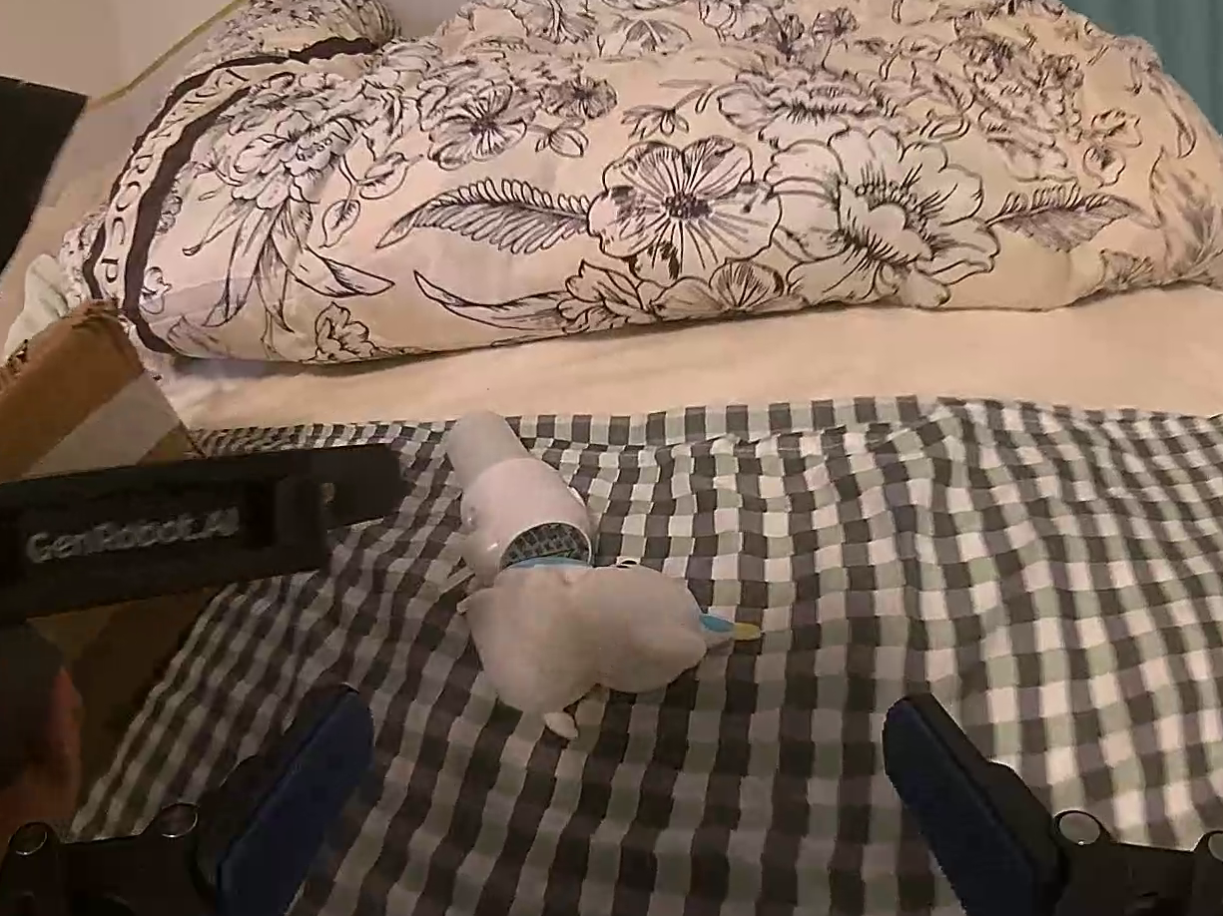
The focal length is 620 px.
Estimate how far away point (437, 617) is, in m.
0.22
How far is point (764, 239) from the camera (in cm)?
30.3
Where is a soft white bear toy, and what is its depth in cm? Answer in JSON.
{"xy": [556, 630], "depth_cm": 15.8}
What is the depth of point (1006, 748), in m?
0.14
